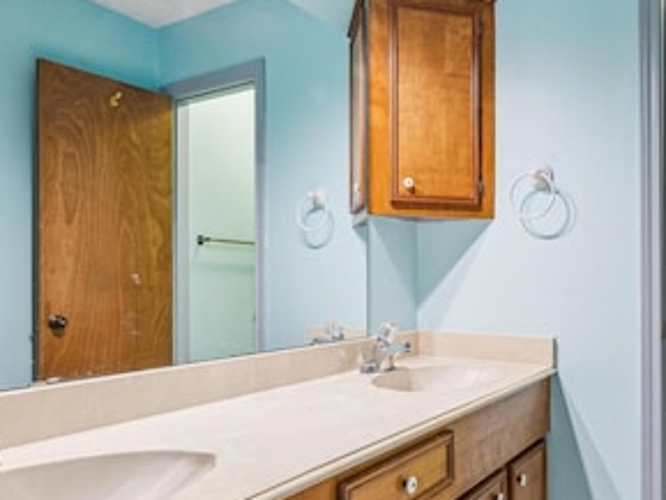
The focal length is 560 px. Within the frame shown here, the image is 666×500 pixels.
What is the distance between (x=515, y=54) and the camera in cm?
193

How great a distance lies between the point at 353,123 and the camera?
1.90m

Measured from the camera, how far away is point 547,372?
5.51 ft

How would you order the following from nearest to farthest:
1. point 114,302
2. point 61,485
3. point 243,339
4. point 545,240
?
point 61,485 → point 114,302 → point 243,339 → point 545,240

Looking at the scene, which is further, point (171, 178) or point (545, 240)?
point (545, 240)

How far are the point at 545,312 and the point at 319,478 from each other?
1.25 metres

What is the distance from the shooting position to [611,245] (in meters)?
1.70

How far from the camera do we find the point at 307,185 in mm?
1761

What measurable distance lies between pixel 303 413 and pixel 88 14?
93 cm

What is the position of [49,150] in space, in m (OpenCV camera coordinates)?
(-0.52, -0.18, 1.21)

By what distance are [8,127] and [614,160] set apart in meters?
1.59

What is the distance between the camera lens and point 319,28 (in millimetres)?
1808

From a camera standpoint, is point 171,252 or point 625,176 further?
point 625,176

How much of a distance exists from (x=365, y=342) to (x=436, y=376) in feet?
0.87

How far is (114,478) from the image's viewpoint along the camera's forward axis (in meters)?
0.98

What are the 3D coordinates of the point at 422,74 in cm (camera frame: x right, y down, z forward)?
(33, -59, 192)

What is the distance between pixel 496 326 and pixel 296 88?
1.03m

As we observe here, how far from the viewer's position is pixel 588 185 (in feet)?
5.76

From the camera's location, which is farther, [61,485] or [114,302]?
[114,302]

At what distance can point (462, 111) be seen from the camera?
1939 millimetres

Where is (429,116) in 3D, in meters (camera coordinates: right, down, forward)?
(0.35, -0.45, 1.92)

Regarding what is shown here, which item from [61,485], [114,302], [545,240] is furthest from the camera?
[545,240]

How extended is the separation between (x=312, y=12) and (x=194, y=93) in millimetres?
539
